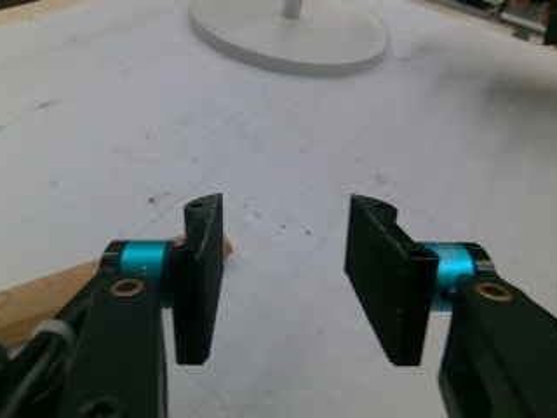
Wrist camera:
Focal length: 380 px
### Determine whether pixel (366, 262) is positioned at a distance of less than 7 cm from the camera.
Nope

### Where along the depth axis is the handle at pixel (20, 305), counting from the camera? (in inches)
5.3 in

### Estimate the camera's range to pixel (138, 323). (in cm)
6.0 cm

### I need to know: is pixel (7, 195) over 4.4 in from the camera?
Yep

